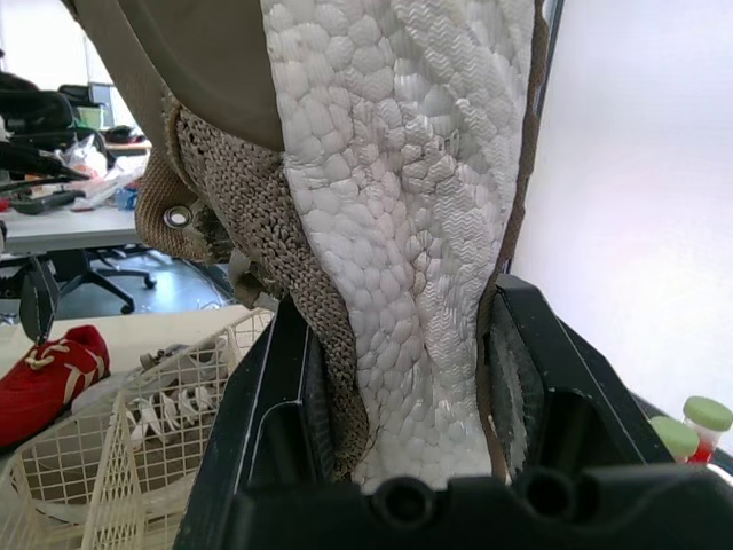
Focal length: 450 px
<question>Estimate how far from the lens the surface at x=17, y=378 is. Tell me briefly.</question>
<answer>The depth of the surface at x=17, y=378 is 0.458 m.</answer>
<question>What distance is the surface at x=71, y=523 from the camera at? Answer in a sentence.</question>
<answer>The camera is separated from the surface at x=71, y=523 by 0.358 m.</answer>
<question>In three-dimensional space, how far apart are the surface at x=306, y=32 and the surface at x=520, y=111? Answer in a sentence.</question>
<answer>The estimated distance from the surface at x=520, y=111 to the surface at x=306, y=32 is 0.036 m.</answer>
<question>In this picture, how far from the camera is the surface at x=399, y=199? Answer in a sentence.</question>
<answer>The picture puts the surface at x=399, y=199 at a depth of 0.073 m.</answer>
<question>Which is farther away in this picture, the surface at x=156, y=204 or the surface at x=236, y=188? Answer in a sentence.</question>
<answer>Measured from the camera, the farther of the surface at x=156, y=204 and the surface at x=236, y=188 is the surface at x=156, y=204.</answer>
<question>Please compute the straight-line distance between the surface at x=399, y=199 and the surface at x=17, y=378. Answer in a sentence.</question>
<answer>Between the surface at x=399, y=199 and the surface at x=17, y=378, the distance is 0.544 m.</answer>
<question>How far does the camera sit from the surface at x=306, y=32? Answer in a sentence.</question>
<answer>The distance between the lens and the surface at x=306, y=32 is 0.061 m.</answer>
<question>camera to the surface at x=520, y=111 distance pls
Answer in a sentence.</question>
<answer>From where the picture was taken, the surface at x=520, y=111 is about 0.073 m away.</answer>
